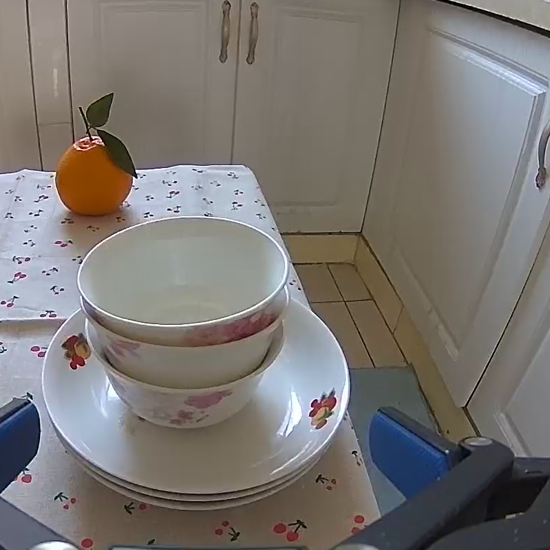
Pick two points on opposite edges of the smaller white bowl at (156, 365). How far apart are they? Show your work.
Physical size ~ 8.1 cm
Edge pixels: (100, 352), (266, 355)
Size in the image = sqrt((266 - 100)**2 + (355 - 352)**2) = 166 px
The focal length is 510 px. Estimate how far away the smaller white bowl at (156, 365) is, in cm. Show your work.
Distance = focal length * physical size / size in the image = 510 * 8.1 / 166 = 24.9 cm
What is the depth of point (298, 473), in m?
0.25
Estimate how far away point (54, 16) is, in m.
0.96
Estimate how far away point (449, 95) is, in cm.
86.2
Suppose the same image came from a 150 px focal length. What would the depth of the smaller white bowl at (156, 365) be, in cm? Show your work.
Distance = focal length * physical size / size in the image = 150 * 8.1 / 166 = 7.3 cm
